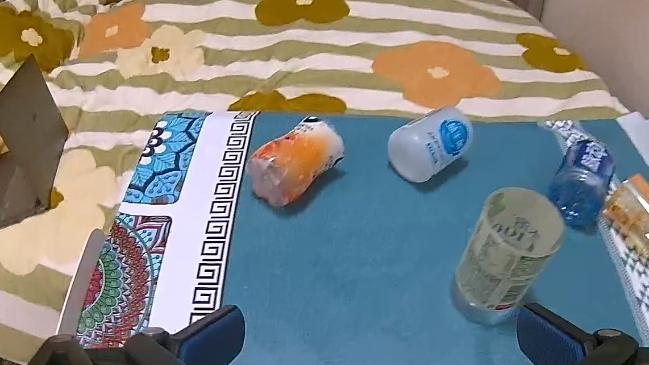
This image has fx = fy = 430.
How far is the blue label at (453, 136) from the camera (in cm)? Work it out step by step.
True span ≈ 3.5 cm
Edges: (451, 119), (456, 155)
Span in the image = sqrt((456 - 451)^2 + (155 - 119)^2) = 36 px
Distance from the camera = focal length * true span / span in the image = 430 * 3.5 / 36 = 41.8 cm
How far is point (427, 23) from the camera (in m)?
1.034
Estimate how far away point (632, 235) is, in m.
0.392
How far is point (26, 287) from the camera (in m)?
0.469
